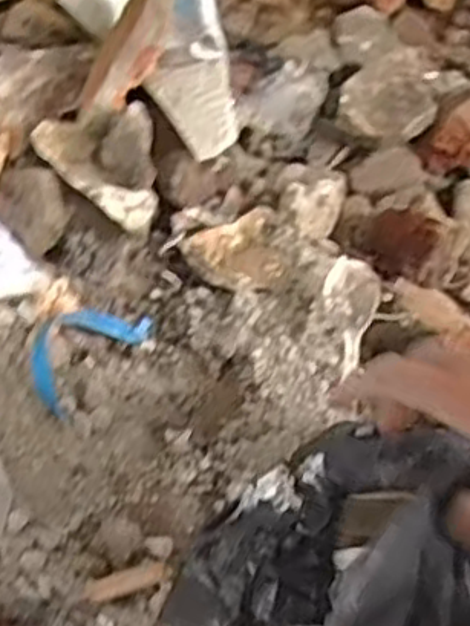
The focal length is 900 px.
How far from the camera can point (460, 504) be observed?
43.9 cm

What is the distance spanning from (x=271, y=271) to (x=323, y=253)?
3.8 cm

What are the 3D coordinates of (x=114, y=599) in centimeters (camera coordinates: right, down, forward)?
(-6.9, 16.5, 50.2)

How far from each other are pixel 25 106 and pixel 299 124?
0.212 m

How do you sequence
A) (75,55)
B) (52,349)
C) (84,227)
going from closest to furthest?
1. (52,349)
2. (84,227)
3. (75,55)

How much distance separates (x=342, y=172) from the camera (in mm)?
716

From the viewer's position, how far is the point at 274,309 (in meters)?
0.643

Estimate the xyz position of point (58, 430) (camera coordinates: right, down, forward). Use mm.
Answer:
(-114, 76, 576)

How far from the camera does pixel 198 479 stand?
56.7 cm

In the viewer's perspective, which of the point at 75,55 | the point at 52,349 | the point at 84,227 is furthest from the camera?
the point at 75,55

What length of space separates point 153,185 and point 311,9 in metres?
0.276

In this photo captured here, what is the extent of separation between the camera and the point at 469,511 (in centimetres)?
43.3

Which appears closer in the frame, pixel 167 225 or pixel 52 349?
pixel 52 349

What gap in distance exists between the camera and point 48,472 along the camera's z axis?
55.5cm

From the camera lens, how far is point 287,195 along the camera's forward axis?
2.244 feet

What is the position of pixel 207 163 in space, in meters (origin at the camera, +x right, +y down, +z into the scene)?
(-0.021, -0.103, 0.666)

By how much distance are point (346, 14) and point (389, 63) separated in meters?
0.107

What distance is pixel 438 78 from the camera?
0.774 metres

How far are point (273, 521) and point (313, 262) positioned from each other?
0.206m

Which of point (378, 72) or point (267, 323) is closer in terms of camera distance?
point (267, 323)

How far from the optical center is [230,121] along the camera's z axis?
674 millimetres

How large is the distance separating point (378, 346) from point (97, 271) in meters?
0.211

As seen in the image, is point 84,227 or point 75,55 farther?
point 75,55
